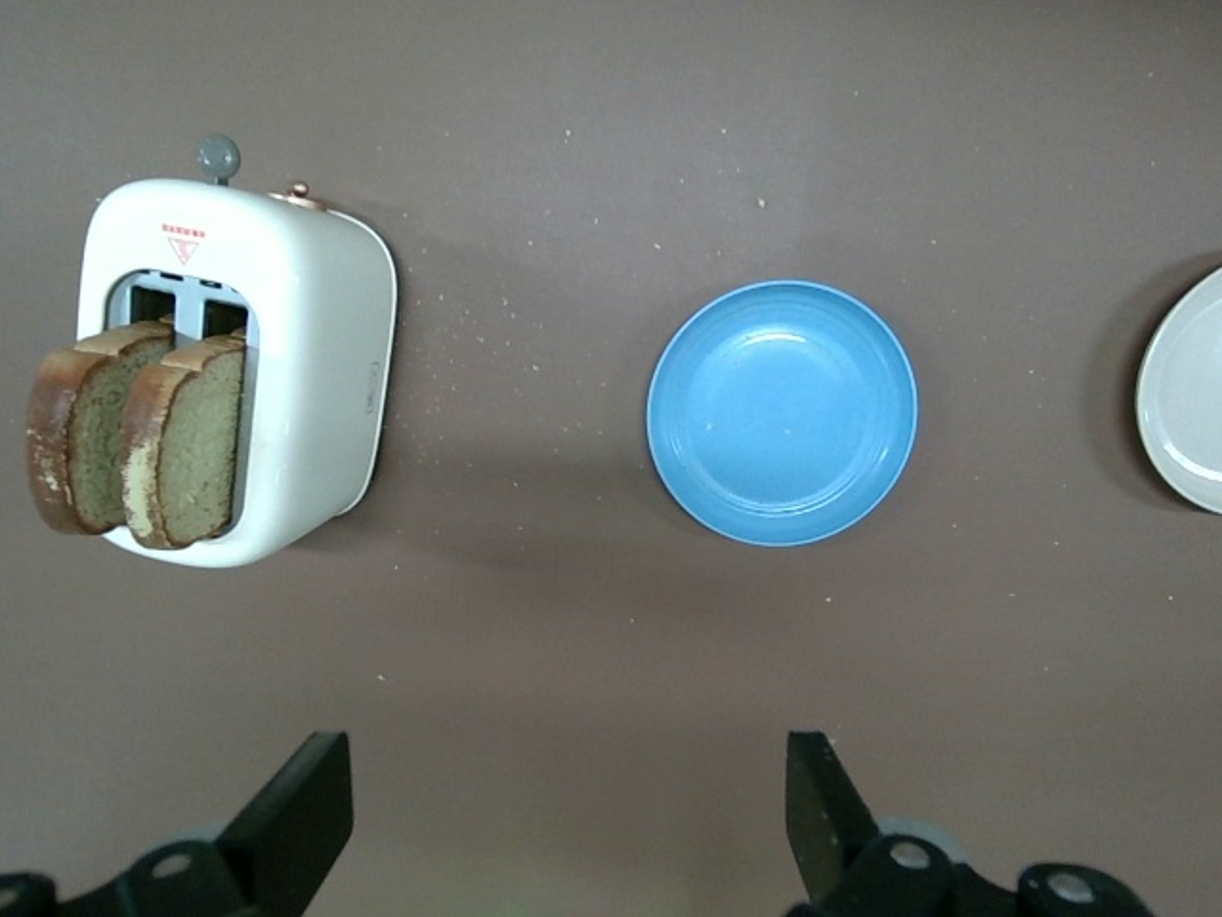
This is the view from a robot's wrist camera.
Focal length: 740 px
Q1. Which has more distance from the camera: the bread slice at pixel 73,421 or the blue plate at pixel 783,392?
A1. the blue plate

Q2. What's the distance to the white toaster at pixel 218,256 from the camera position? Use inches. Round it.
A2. 16 inches

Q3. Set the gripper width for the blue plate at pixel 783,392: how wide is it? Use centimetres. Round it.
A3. 20 centimetres

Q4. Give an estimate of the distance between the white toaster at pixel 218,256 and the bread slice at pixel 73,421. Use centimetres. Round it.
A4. 11 centimetres

